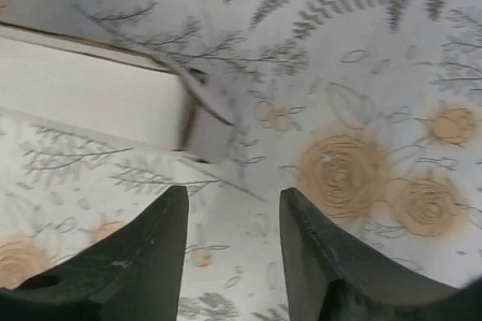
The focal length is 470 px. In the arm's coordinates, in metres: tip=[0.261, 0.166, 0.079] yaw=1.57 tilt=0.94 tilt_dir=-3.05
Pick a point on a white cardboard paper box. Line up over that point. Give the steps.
White cardboard paper box: at (92, 87)
Where the gripper would land: (254, 188)
Gap right in the image ≈ -0.043 m
Gap up in the image ≈ 0.035 m
Image right, in the arm's axes = (cos(yaw), sin(yaw)) = (cos(1.57), sin(1.57)) = (0.001, 1.000)
Image up, in the arm's axes = (-sin(yaw), cos(yaw)) = (-1.000, 0.001)
Move = gap right × image right + gap up × image up = -0.043 × (0.001, 1.000) + 0.035 × (-1.000, 0.001) = (-0.035, -0.043) m
Goal = tip + move = (0.261, 0.166) + (-0.035, -0.043) = (0.226, 0.123) m
Length of the move = √((-0.035)² + (-0.043)²) = 0.055 m
Lined up before the move (within 0.02 m)? 0.055 ≥ 0.02, so no
